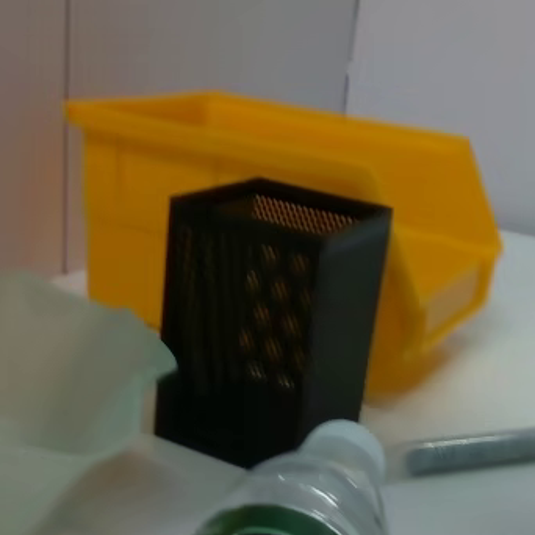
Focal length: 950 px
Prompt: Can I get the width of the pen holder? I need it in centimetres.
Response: Measured across, the pen holder comes to 9.5 centimetres.

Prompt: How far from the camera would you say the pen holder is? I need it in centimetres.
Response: The distance from the camera to the pen holder is 37.3 centimetres.

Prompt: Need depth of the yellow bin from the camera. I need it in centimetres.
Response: Looking through the camera, the yellow bin is about 50.9 centimetres away.

